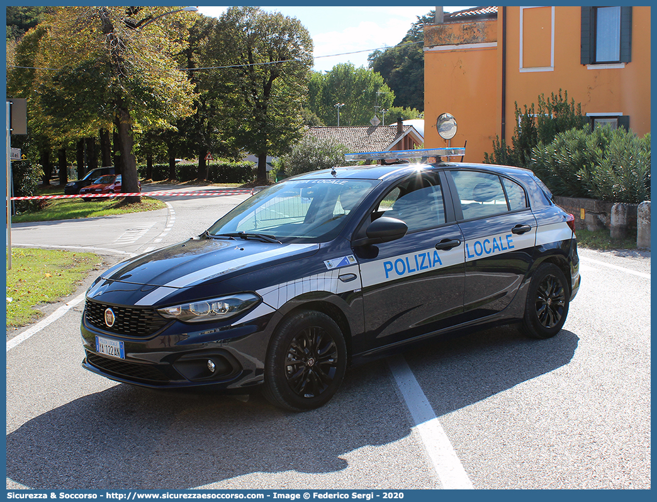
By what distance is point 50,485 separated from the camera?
343cm

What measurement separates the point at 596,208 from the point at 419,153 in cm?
918

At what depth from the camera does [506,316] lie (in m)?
5.73

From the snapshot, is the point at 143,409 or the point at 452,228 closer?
the point at 143,409

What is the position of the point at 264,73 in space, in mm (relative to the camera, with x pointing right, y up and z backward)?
(-5250, 14560, -53156)

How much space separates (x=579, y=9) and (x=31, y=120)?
3182 centimetres

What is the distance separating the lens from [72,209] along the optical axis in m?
27.4

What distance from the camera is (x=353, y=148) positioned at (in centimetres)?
6869

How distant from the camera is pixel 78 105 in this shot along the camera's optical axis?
25.9 m

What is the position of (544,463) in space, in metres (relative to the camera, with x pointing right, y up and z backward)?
(1.19, -1.17, -3.55)

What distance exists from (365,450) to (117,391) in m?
2.15

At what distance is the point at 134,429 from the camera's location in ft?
13.6

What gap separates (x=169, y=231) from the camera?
17078mm

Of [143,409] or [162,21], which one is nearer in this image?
[143,409]

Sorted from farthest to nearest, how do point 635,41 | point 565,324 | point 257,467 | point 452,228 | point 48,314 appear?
point 635,41 > point 48,314 > point 565,324 > point 452,228 > point 257,467

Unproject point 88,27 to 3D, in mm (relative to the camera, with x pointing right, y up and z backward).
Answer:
(-9669, 9010, -26047)

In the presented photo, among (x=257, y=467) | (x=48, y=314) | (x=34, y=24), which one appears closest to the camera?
(x=257, y=467)

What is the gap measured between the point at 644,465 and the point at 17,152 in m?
15.6

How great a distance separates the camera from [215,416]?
4.37 m

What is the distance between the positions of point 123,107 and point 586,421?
26353 mm

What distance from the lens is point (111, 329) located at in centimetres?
428

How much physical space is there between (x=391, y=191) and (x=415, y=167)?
1.66 feet
